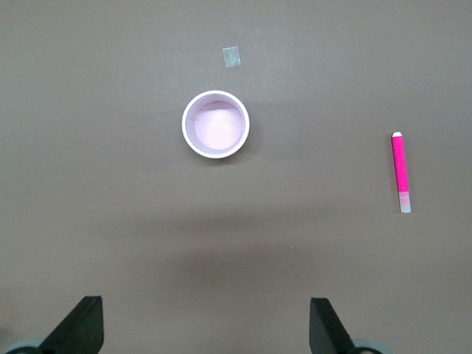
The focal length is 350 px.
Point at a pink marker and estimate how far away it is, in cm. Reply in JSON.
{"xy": [399, 152], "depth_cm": 55.9}
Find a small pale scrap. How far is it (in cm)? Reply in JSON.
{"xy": [230, 53], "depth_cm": 55.0}
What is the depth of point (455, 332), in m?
0.600
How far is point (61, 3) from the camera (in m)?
0.544
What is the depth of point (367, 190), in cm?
57.4
